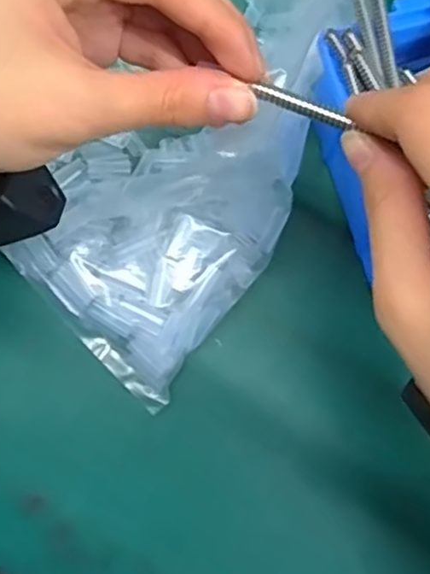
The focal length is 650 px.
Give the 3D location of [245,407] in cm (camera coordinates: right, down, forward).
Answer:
(1.4, 5.5, 30.3)

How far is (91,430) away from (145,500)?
0.129ft

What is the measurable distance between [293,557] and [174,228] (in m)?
0.153

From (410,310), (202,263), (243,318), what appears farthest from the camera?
(243,318)

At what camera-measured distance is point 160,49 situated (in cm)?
22.2

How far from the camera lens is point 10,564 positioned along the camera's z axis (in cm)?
28.8

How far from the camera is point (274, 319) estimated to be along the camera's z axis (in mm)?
307

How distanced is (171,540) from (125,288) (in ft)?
0.371

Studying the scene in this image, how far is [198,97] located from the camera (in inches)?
7.88

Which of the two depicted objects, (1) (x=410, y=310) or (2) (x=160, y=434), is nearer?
(1) (x=410, y=310)

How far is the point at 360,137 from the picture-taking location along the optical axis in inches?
7.76

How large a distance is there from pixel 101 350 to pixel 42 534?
0.274 ft

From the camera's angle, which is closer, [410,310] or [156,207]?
[410,310]

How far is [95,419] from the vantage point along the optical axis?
0.989ft

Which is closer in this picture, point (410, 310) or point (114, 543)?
point (410, 310)

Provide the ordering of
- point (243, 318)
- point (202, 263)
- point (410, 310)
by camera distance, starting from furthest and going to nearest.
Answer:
1. point (243, 318)
2. point (202, 263)
3. point (410, 310)

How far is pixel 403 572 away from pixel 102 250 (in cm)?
19.0

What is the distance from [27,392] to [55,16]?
0.180m

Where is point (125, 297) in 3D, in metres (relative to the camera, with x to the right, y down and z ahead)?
(-0.039, 0.004, 0.285)

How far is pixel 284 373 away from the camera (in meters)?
0.303

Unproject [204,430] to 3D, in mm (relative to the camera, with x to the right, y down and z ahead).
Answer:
(-5, 65, 303)

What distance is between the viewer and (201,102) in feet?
0.659

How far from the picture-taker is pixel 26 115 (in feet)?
0.609
